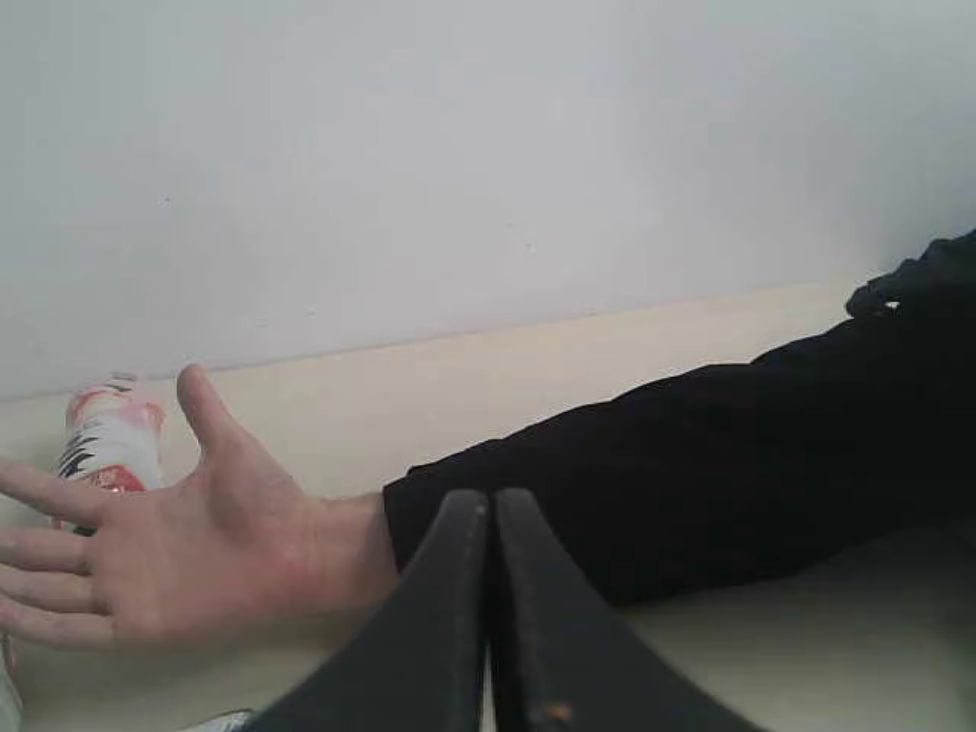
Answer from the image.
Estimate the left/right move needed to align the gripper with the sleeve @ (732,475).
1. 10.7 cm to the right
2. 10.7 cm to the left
1.

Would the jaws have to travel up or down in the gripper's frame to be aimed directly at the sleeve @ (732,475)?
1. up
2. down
2.

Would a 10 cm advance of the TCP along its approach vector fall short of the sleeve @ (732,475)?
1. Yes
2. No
1.

